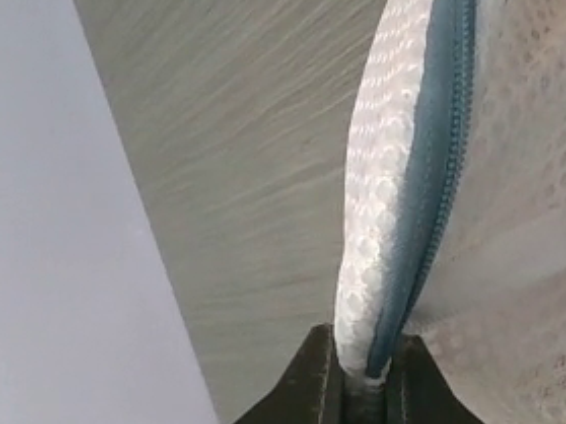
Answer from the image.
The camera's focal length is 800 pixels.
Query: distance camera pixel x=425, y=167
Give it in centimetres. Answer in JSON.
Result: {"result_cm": 11.9}
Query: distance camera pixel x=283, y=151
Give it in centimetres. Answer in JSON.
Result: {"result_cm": 53.3}
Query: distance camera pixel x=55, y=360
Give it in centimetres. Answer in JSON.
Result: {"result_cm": 76.1}
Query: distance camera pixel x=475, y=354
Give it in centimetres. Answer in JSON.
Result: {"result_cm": 16.2}
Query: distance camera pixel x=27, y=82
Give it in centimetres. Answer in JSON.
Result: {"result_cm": 79.1}
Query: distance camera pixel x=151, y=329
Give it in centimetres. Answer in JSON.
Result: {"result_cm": 80.1}
